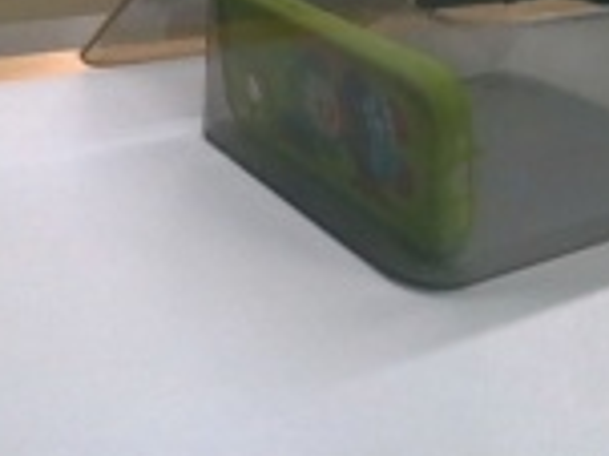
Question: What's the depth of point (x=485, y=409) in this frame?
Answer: ~27.2 cm

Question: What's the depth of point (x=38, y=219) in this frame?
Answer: ~33.3 cm

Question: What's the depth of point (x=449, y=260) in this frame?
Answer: ~31.6 cm

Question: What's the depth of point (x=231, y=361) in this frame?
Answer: ~27.5 cm

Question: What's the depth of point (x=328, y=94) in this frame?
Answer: ~32.8 cm

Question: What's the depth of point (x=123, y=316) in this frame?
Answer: ~28.6 cm

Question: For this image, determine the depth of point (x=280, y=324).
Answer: ~29.5 cm

